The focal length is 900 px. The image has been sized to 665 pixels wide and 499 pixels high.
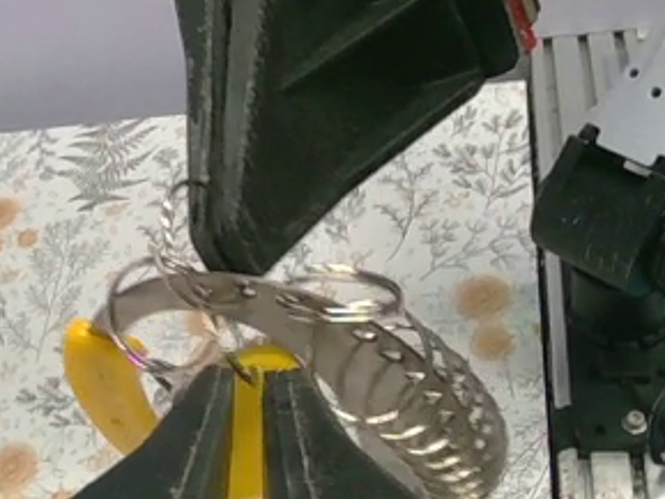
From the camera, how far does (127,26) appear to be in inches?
33.28

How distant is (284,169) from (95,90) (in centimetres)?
79.6

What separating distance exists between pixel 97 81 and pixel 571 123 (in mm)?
463

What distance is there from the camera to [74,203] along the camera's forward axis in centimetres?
79.9

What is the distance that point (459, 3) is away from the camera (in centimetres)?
19.5

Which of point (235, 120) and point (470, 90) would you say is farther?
point (470, 90)

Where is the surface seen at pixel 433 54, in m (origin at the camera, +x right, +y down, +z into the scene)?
(0.022, -0.042, 0.197)

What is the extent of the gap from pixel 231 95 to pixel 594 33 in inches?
28.48

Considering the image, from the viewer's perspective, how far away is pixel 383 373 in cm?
15.2

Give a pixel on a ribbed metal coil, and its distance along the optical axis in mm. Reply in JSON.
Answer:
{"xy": [424, 408], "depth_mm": 154}

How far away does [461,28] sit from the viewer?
196 mm

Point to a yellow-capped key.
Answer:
(113, 378)

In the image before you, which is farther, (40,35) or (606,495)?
(40,35)

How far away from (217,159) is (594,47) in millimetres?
713

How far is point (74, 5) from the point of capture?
83.2 centimetres

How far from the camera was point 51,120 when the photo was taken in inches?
37.10

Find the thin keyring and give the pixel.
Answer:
(293,293)

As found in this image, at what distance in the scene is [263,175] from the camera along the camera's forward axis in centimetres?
15.6

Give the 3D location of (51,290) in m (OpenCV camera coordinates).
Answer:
(-0.234, 0.035, 0.728)

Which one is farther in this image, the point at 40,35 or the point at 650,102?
the point at 40,35
